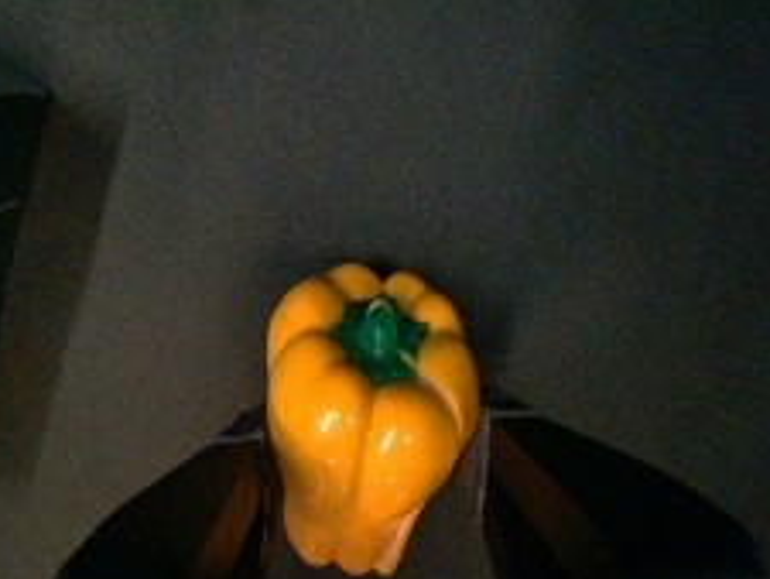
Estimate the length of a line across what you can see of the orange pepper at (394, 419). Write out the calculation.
True span ≈ 4.3 cm
Edges: (268, 419), (473, 419)
Span in the image = 473 − 268 = 205 px
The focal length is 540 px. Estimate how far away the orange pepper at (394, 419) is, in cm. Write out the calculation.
Depth = focal length × true span ÷ span in the image = 540 × 4.3 ÷ 205 = 11.3 cm
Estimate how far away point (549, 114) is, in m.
0.132
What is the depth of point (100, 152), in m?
0.130
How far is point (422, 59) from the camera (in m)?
0.128
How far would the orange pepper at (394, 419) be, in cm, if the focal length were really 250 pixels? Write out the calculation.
Depth = focal length × true span ÷ span in the image = 250 × 4.3 ÷ 205 = 5.2 cm
